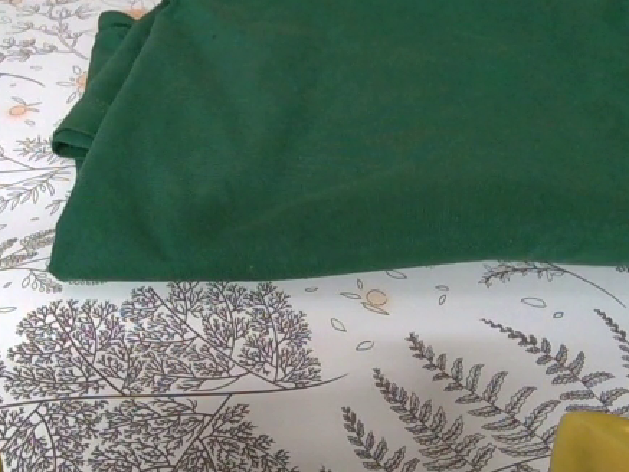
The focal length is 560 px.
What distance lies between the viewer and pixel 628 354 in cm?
20.3

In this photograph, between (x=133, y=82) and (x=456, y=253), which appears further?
(x=133, y=82)

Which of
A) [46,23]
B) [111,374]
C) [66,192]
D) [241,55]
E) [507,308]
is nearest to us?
[111,374]

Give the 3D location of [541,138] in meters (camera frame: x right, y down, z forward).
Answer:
(0.099, -0.043, 0.253)

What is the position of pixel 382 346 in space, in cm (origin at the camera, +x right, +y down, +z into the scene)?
(2.3, 3.8, 19.9)

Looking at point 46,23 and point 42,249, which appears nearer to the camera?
point 42,249

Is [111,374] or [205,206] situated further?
[205,206]

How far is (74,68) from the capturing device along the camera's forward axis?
0.31m

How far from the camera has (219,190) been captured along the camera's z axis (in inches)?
8.65

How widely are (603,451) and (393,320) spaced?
0.402 ft

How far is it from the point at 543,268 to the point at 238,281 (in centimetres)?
12.0

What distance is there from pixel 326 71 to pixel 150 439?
19.2 cm

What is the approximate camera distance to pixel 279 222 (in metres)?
0.21

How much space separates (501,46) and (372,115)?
0.10m

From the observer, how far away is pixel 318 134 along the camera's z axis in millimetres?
248

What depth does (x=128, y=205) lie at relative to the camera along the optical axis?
0.21 m

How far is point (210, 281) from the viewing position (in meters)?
0.21

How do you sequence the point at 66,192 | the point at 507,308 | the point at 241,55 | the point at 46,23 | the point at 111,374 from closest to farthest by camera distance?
the point at 111,374
the point at 507,308
the point at 66,192
the point at 241,55
the point at 46,23

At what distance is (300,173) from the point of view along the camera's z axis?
23.0cm

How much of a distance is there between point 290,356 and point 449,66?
0.584 feet

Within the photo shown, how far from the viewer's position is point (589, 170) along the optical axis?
0.785 feet

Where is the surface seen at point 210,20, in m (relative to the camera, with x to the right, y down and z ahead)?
(-0.057, -0.118, 0.303)

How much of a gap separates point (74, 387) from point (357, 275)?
10.9 cm
